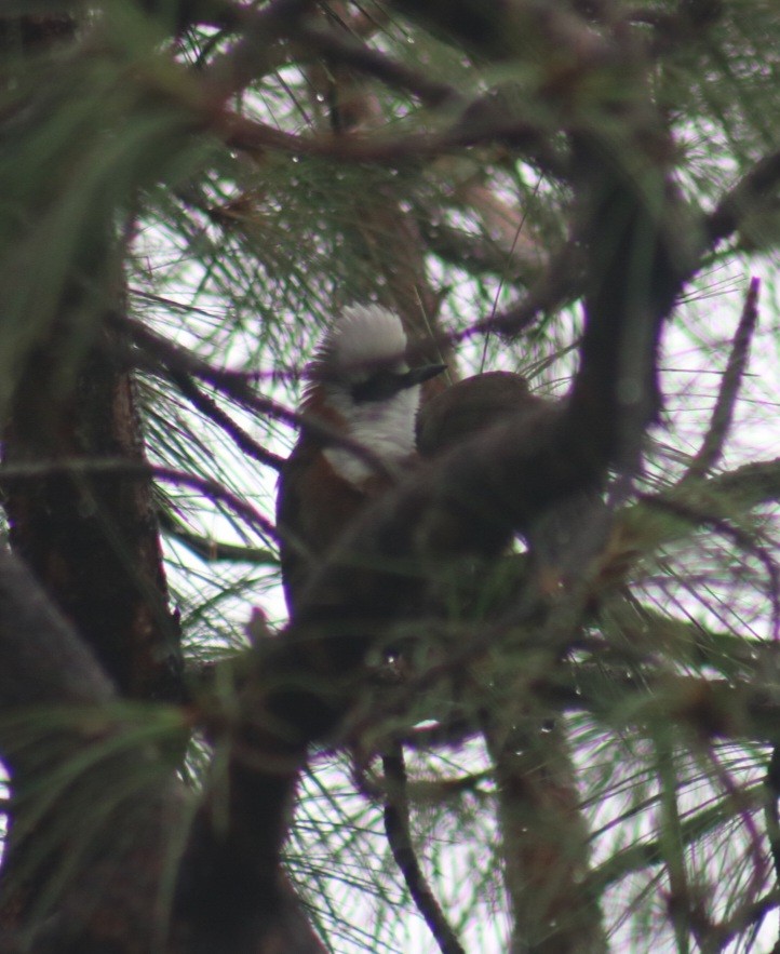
For a two-finger grasp, how wide is the pine branch @ column 728, row 389?
-> 0.9 cm
